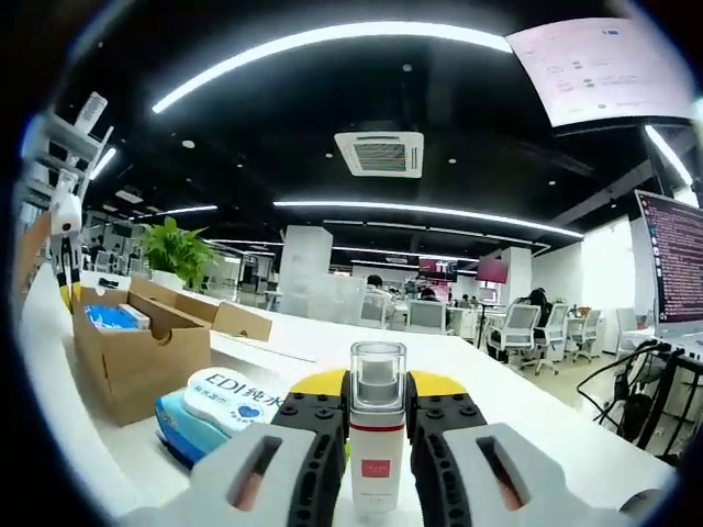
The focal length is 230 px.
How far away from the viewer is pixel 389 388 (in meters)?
0.085

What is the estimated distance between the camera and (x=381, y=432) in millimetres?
76

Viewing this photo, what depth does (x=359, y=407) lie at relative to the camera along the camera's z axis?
0.263 ft
